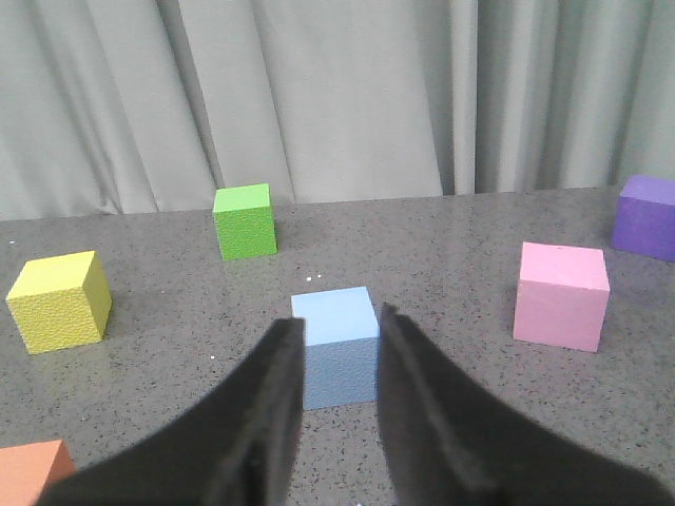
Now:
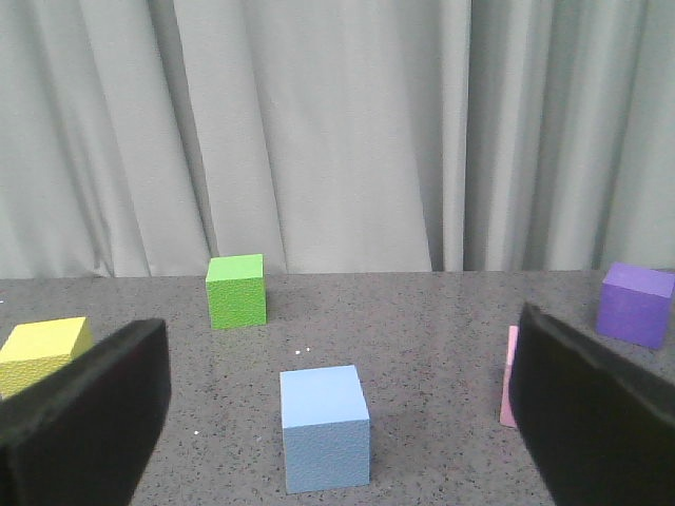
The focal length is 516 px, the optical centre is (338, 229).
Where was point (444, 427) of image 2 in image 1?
[457, 344]
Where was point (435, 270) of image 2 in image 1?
[445, 194]
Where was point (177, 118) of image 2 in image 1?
[171, 44]
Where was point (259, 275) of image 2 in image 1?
[267, 204]
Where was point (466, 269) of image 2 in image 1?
[478, 191]
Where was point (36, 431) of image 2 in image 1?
on the gripper
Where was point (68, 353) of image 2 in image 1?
[79, 286]
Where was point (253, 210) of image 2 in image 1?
[257, 139]
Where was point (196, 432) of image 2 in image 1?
[213, 357]
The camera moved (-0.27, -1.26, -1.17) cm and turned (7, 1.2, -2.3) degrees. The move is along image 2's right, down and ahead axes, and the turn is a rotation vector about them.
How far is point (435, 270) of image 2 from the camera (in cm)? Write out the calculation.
In image 1: (445, 194)
Lens distortion: small
Without the rotation = (445, 194) rotated by (-7, -1.2, 2.3) degrees = (434, 261)
Disparity in y = 261 − 270 = -9 px, too small to triangulate
Depth by eye ≈ 71.5 cm
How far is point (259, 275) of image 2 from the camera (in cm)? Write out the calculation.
In image 1: (267, 204)
Lens distortion: small
Without the rotation = (267, 204) rotated by (-7, -1.2, 2.3) degrees = (256, 264)
Disparity in y = 264 − 275 = -11 px
Pixels from centre = 264 − 229 = 35 px
Depth = (focal length × move down − pixels from centre × move ahead) / disparity = (516 × (-1.26) − 35 × (-1.17)) / (-11) = (-650.16 − (-40.95)) / (-11) = -609.21 / (-11) = 55.4 cm
